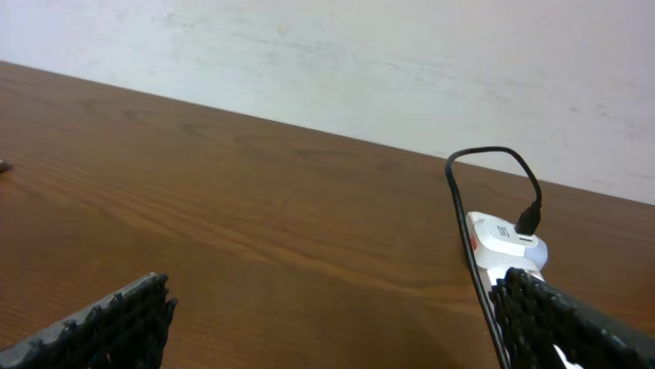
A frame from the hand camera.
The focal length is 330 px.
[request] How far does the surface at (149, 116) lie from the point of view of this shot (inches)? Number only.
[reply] 22.7
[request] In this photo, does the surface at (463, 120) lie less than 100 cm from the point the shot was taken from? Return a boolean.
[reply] True
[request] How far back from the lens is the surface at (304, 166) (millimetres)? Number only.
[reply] 495
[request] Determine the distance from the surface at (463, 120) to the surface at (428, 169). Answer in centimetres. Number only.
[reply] 12.0
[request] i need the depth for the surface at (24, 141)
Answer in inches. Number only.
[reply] 17.8
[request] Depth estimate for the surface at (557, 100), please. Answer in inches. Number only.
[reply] 21.0
